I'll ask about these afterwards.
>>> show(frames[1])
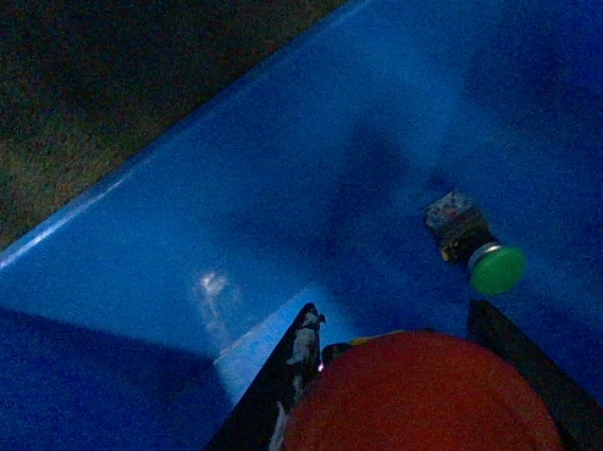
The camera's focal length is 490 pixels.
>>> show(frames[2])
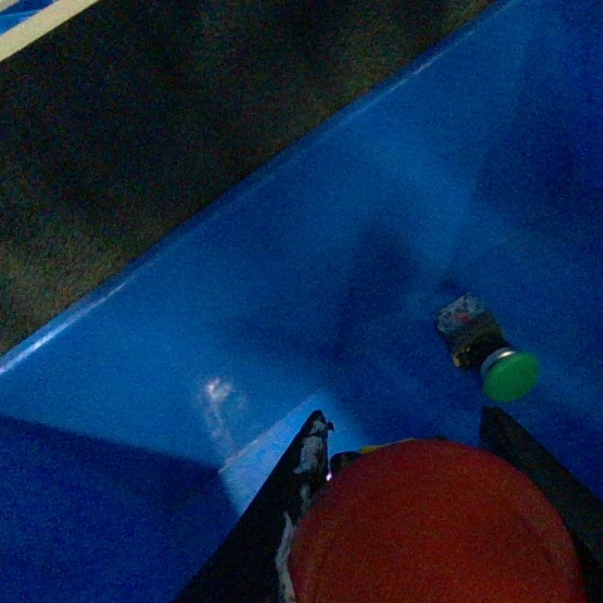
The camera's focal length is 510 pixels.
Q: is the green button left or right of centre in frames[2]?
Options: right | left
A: right
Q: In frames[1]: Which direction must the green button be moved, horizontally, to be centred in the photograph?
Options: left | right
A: left
